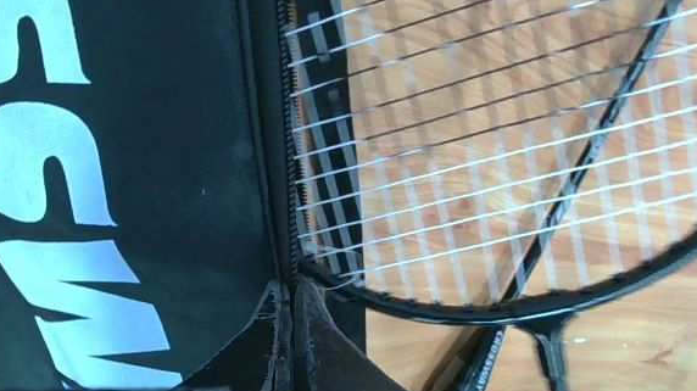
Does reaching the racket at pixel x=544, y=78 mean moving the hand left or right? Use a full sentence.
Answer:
The lateral correction needed for the racket at pixel x=544, y=78 is to the right.
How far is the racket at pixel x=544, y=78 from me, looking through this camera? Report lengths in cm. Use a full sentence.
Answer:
Seen from the camera, the racket at pixel x=544, y=78 lies at a depth of 25.7cm.
